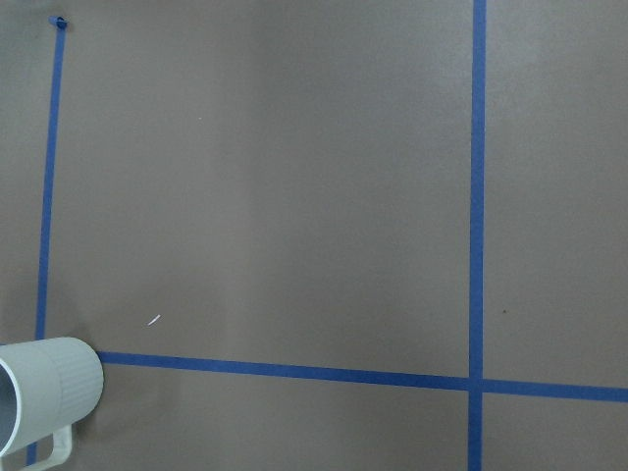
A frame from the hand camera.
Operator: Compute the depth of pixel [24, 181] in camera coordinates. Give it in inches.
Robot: 18 inches
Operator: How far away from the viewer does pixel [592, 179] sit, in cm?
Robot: 34 centimetres
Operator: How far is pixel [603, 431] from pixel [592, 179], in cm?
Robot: 19 centimetres
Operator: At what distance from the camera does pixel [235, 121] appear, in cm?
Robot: 41 centimetres
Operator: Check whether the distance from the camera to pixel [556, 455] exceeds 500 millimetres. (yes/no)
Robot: No
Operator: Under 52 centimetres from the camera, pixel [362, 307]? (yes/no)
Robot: Yes
